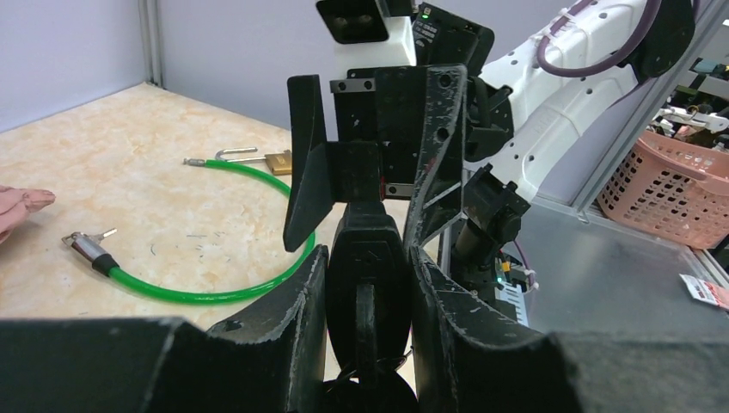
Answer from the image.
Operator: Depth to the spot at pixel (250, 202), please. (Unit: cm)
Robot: Approximately 58.1cm
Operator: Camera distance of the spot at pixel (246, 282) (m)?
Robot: Approximately 0.457m
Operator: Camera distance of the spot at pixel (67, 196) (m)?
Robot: Approximately 0.499m
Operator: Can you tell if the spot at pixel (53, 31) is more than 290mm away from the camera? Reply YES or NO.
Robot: YES
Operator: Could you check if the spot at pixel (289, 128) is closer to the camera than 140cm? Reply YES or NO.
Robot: YES
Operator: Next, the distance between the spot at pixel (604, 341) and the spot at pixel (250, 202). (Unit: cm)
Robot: Approximately 58.7cm
